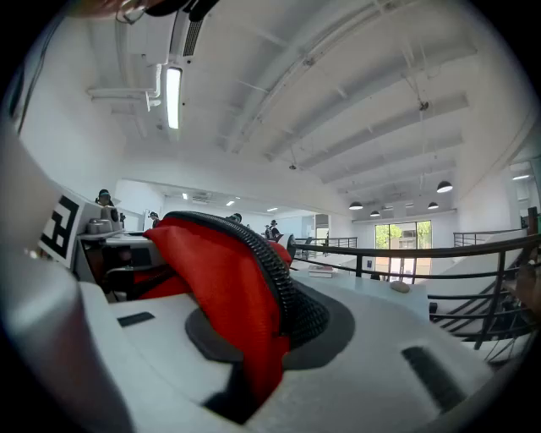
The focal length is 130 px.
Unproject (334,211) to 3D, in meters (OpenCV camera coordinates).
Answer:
(3.234, -0.061, 6.184)

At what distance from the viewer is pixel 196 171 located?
120.14 inches

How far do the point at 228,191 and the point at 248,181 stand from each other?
0.696 meters

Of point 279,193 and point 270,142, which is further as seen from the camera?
point 279,193

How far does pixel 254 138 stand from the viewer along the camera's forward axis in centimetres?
325.5

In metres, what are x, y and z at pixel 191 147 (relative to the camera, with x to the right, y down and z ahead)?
(-2.191, -1.795, 2.944)

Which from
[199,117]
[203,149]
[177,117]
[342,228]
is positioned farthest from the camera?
[342,228]

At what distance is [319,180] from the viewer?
18.277 feet

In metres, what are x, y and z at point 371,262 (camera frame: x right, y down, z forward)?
(6.358, 3.154, 6.606)

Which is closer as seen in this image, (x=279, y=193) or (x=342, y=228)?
(x=279, y=193)

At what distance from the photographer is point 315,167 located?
4.758m

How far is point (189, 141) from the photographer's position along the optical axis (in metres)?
2.897

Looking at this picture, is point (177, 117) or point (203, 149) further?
point (203, 149)

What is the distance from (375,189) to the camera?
523.5cm

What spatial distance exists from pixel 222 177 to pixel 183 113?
1898mm

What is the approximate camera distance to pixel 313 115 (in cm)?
239.7

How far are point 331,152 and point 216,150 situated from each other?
3.558 m

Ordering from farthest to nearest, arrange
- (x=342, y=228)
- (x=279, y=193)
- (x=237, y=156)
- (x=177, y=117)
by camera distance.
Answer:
1. (x=342, y=228)
2. (x=279, y=193)
3. (x=237, y=156)
4. (x=177, y=117)

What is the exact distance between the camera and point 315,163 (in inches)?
168.84

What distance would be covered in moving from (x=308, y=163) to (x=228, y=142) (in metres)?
2.909

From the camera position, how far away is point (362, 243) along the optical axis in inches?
274.54

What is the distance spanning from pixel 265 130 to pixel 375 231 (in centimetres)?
803.7

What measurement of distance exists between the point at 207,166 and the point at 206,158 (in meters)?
0.224
